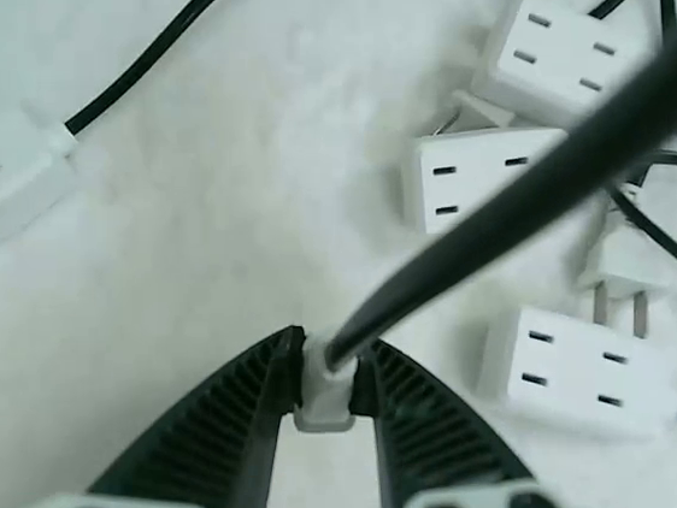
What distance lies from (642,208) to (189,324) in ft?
0.513

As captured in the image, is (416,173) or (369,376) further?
(416,173)

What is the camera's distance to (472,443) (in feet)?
0.292

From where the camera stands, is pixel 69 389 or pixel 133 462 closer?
pixel 133 462

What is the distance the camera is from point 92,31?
205mm

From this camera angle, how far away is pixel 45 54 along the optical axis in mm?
203

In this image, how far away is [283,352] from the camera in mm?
120

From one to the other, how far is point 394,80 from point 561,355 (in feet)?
0.364

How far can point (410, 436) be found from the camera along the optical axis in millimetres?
93

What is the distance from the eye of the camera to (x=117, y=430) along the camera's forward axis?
169mm

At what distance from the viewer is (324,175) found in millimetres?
188

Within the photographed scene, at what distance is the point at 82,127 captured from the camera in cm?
19.2

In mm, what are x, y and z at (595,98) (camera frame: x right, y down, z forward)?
(78, -47, 163)

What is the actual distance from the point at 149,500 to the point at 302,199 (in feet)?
0.404

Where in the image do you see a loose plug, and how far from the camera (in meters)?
(618,283), 0.169 meters

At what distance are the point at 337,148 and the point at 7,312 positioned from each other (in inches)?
4.74

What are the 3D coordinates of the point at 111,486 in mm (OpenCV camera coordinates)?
(-32, 33, 78)

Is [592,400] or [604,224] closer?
[592,400]
